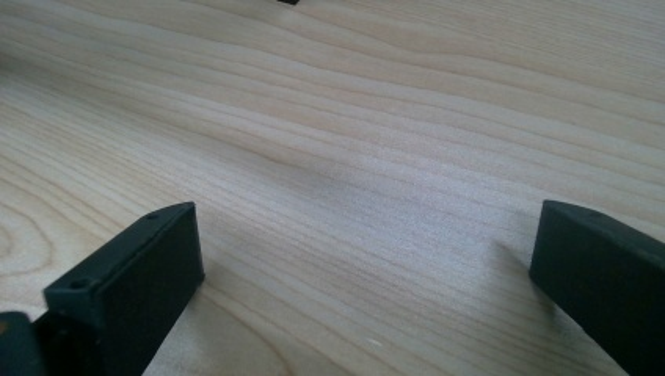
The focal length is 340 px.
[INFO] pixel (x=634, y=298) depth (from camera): 2.4 in
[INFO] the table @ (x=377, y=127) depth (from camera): 4.6 in
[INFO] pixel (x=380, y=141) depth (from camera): 4.5 in
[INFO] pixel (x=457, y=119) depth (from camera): 4.7 in
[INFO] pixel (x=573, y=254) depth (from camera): 2.9 in
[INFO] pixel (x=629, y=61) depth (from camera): 5.1 in
